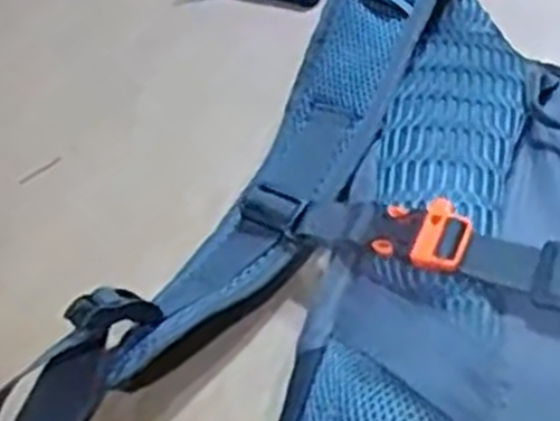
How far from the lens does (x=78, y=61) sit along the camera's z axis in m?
0.57

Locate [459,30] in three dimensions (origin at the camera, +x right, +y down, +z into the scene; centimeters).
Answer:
(10.5, -10.4, 49.3)

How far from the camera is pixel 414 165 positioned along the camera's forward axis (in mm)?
422

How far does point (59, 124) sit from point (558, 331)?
314 mm

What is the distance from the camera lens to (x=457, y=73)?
46.8 cm

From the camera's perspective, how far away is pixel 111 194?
0.51m

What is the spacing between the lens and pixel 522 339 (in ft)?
1.21

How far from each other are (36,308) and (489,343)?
232 millimetres

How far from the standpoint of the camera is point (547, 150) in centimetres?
44.3

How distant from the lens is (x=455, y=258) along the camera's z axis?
374 mm

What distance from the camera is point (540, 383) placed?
0.35 metres

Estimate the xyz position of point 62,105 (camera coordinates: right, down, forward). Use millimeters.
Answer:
(-126, -63, 540)

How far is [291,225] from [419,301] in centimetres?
7.8

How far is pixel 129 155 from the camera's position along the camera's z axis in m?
0.53

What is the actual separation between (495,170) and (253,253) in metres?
0.12

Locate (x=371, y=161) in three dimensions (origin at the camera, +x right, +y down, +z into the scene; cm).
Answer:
(4.8, -2.5, 44.5)
